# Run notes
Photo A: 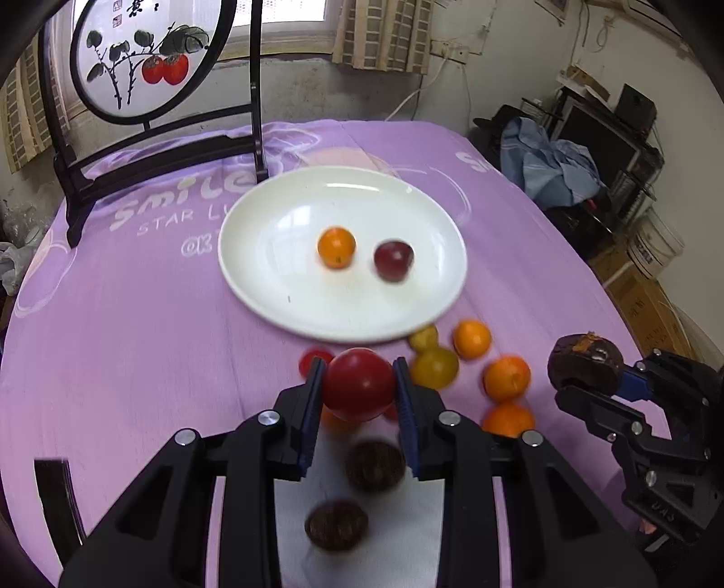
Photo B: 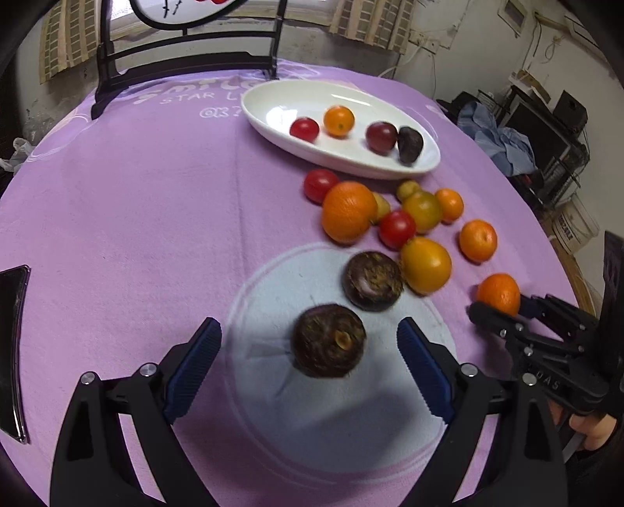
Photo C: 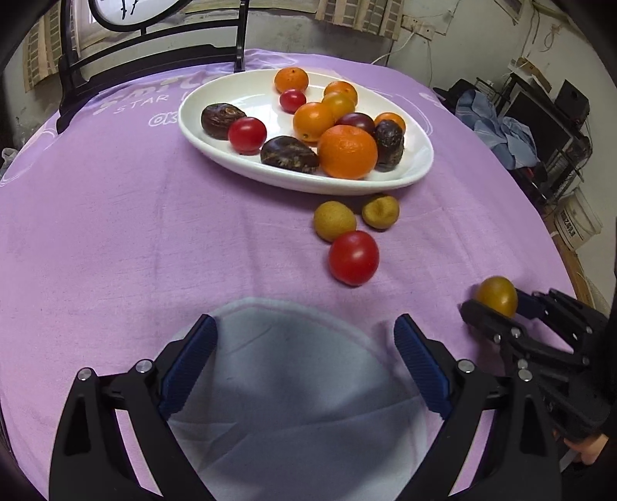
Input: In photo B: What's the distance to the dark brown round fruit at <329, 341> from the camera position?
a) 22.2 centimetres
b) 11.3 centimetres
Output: b
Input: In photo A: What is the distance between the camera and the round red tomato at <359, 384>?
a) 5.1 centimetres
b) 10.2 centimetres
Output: b
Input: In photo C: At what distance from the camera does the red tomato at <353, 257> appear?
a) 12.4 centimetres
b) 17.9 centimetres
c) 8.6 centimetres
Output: a
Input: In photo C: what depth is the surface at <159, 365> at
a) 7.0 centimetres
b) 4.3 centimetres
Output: a
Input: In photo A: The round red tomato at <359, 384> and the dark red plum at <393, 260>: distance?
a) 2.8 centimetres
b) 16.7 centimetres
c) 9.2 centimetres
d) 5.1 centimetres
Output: b
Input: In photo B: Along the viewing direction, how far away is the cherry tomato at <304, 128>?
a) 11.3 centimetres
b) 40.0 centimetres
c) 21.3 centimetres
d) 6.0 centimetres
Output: c
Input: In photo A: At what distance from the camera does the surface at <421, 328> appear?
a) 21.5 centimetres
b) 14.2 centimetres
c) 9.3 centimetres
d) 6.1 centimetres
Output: a
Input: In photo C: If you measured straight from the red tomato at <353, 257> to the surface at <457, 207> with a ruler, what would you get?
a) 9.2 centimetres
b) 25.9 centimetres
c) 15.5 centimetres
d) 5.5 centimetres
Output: c
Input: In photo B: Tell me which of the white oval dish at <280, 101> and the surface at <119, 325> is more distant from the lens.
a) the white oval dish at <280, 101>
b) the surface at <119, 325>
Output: a
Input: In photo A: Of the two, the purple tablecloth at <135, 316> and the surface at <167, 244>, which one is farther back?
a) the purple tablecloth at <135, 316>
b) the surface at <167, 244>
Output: b
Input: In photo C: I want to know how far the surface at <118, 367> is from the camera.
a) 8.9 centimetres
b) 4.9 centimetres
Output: a
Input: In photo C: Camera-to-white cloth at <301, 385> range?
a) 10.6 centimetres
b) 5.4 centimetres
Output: a
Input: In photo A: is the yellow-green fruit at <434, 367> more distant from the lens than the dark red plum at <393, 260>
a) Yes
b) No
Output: b
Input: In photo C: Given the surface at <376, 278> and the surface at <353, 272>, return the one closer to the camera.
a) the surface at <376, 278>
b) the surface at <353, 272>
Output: b
